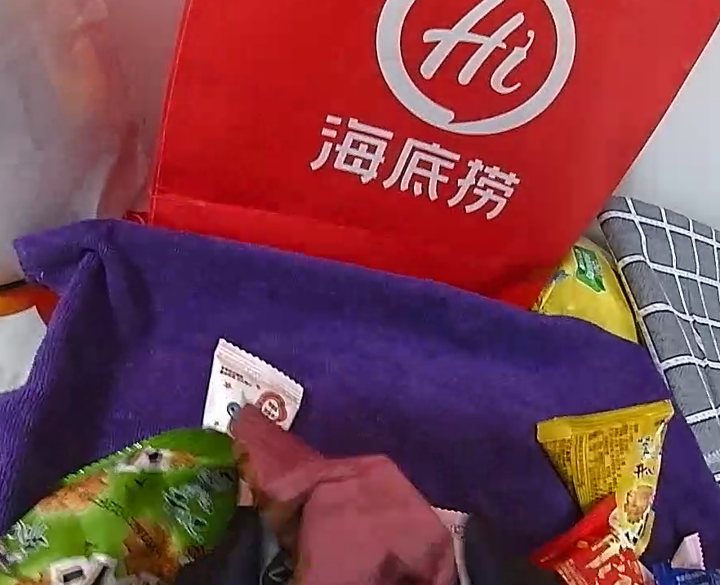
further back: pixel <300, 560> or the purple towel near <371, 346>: The purple towel near <371, 346>
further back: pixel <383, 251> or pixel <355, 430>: Pixel <383, 251>
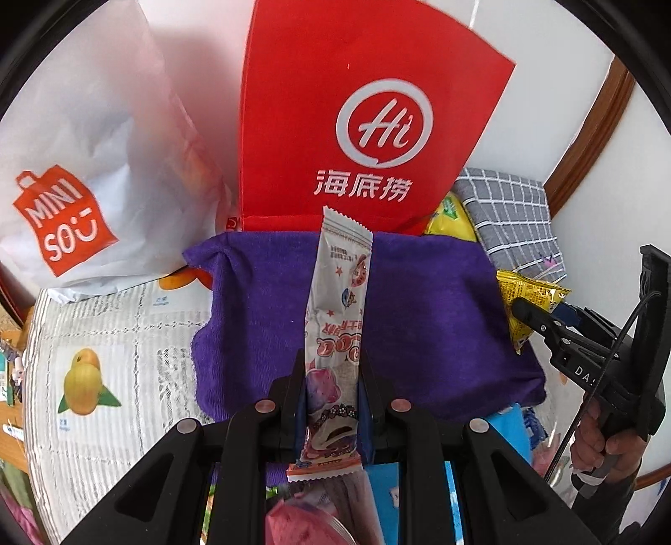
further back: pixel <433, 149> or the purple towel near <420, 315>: The purple towel near <420, 315>
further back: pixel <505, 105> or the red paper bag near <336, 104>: Pixel <505, 105>
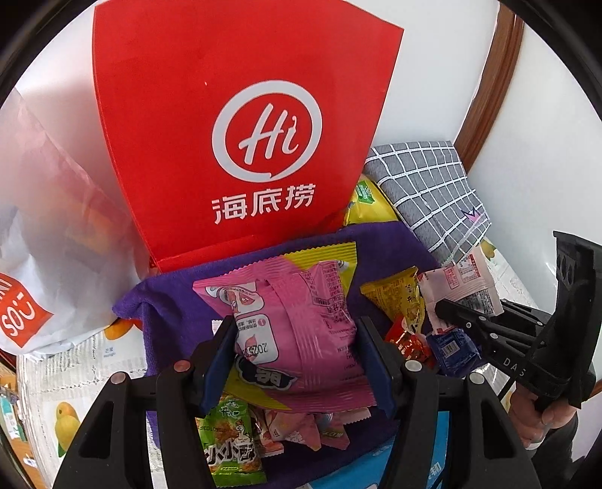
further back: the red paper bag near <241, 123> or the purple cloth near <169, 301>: The purple cloth
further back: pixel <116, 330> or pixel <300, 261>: Pixel <116, 330>
